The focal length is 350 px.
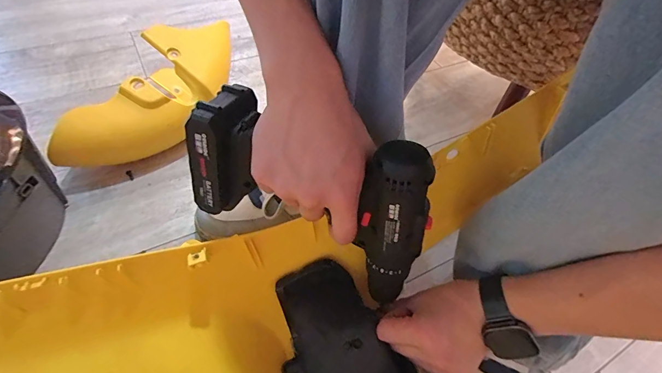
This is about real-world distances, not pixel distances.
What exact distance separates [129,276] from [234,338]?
12.5 cm

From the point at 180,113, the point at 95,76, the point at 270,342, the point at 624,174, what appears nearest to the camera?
the point at 624,174

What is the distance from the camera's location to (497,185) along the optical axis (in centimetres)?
38.5

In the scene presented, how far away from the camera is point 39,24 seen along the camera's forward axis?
0.82 m

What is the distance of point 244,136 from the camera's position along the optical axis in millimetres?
291

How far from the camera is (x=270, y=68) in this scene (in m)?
0.27

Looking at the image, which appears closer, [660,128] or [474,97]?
[660,128]

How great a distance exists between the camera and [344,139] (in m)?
0.27

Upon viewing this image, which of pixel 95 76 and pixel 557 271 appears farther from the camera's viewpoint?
pixel 95 76

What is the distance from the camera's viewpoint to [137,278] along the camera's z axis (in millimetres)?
292

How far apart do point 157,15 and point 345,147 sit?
0.88 meters

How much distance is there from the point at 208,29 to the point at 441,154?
1.540 ft

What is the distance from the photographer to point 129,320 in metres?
0.30

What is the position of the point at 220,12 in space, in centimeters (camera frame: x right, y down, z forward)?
(-29.3, -45.9, 94.2)

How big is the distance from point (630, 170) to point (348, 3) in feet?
0.65

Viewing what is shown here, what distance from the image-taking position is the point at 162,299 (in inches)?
12.30

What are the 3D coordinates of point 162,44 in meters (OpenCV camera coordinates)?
(-0.258, -0.218, 0.549)

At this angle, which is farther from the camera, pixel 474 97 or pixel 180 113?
pixel 474 97

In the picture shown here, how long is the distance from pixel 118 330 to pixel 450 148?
34.1 centimetres

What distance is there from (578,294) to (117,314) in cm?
36.4

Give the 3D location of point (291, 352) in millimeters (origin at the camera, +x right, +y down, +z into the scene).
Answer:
(-43, 179, 378)

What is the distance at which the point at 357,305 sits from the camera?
15.45 inches

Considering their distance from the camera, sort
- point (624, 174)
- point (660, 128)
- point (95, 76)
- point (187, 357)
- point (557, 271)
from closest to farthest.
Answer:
point (660, 128), point (624, 174), point (557, 271), point (187, 357), point (95, 76)
